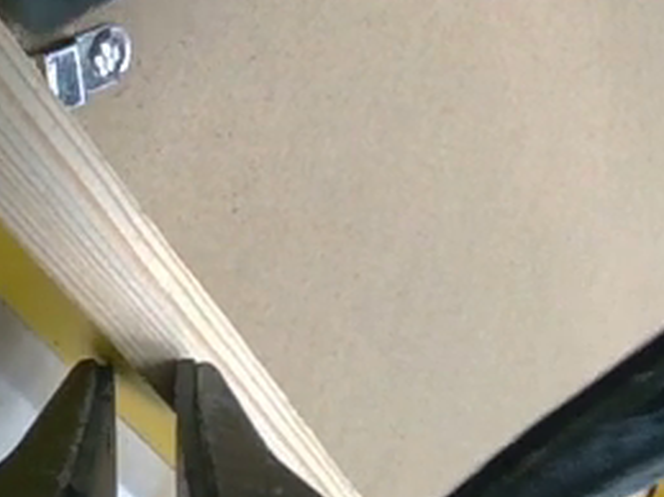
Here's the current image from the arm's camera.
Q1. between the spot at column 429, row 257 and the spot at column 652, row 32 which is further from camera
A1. The spot at column 652, row 32.

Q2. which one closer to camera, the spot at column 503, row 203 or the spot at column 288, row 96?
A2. The spot at column 288, row 96.

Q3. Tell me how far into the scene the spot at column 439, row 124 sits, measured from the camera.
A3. ~21.7 cm.

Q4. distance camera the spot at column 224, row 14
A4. ~15.9 cm.

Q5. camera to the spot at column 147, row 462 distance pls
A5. ~17.7 cm.

